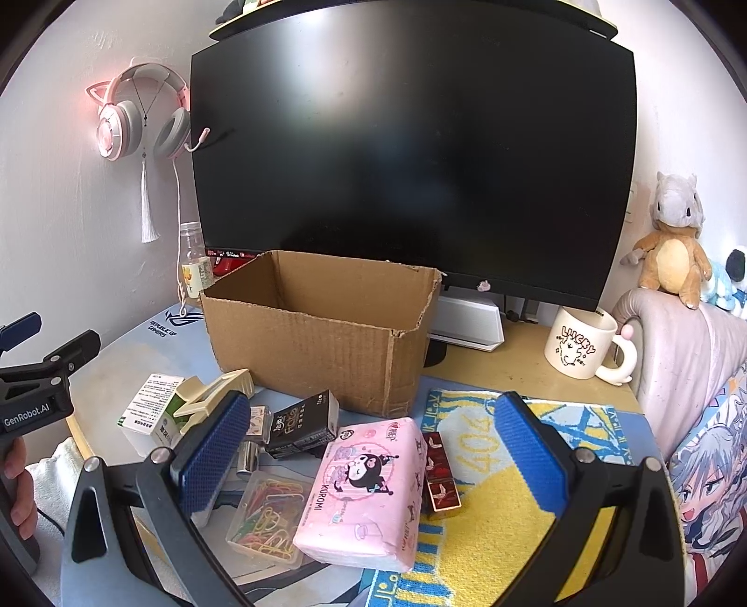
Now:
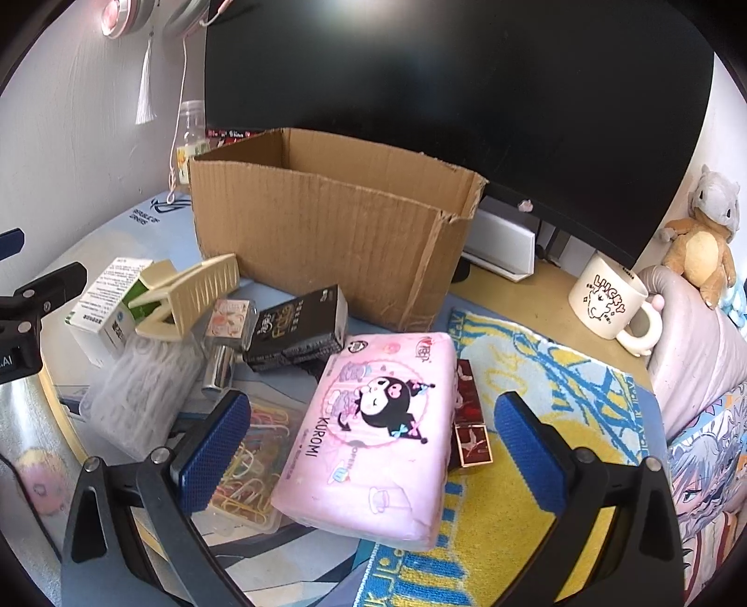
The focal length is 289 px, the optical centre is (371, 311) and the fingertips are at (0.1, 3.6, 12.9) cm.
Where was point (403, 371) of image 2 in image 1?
[377, 449]
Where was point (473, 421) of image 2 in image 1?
[443, 477]
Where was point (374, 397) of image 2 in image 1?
[357, 468]
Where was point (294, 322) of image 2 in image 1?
[300, 421]
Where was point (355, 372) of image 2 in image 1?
[345, 453]
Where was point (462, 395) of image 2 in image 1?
[433, 459]
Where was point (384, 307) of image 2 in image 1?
[368, 400]
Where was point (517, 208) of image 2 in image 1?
[476, 290]
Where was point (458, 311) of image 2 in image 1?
[434, 391]
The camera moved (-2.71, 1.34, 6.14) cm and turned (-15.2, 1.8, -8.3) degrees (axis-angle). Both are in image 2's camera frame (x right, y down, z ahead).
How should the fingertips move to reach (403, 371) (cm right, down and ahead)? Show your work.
Match in image 1: (377, 449)
Lens distortion: small
With the camera's turn undone = (377, 449) rotated by (15.2, -1.8, 8.3) degrees = (355, 363)
Disparity in x = 355 - 403 = -48 px
Pixels from centre = 355 - 371 = -16 px
Depth = (focal length * move right - pixels from centre * move ahead) / disparity = (289 * (-2.71) - (-16) * 6.14) / (-48) = (-783.19 - (-98.24)) / (-48) = -684.95 / (-48) = 14.3 cm
Right of the camera = (x - centre x) * depth / focal length = (403 - 371) * 14.3 / 289 = 1.6 cm
Down from the camera = (y - centre y) * depth / focal length = (371 - 311) * 14.3 / 289 = 3.0 cm
Offset = (right, down, depth) - fingertips = (1.6, 3.0, 14.3) - (0.1, 3.6, 12.9) = (1.5, -0.6, 1.4) cm
Would closing now pinch that exact spot? maybe
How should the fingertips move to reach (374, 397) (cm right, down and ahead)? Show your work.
Match in image 1: (357, 468)
Lens distortion: too large to triangulate
Depth by eye ≈ 12.6 cm
Right of the camera ≈ 0.1 cm
Down from the camera ≈ 3.9 cm
Offset = (right, down, depth) - fingertips = (0.1, 3.9, 12.6) - (0.1, 3.6, 12.9) = (0.0, 0.3, -0.3) cm
Would closing now pinch that exact spot? yes
